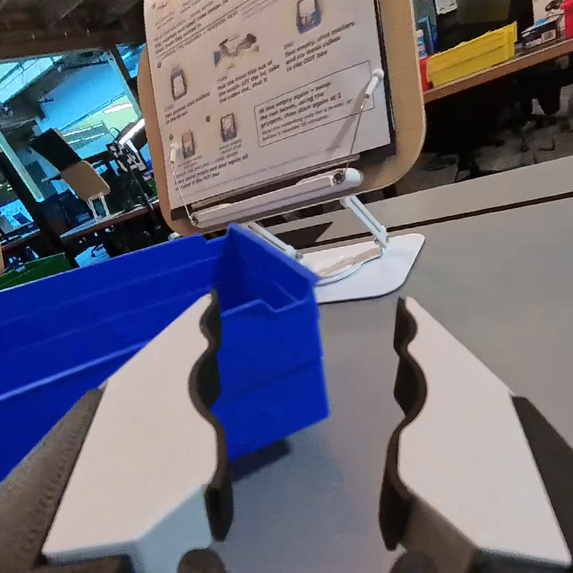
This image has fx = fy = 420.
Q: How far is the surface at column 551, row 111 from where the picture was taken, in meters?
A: ~3.479 m
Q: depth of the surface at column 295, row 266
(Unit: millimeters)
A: ~260 mm
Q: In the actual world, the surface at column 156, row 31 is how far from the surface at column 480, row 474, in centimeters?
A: ~60.5 cm
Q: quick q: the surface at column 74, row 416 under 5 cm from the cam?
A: nope
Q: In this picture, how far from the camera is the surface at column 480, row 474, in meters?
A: ~0.068 m
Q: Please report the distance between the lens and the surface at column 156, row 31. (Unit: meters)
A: ~0.543 m
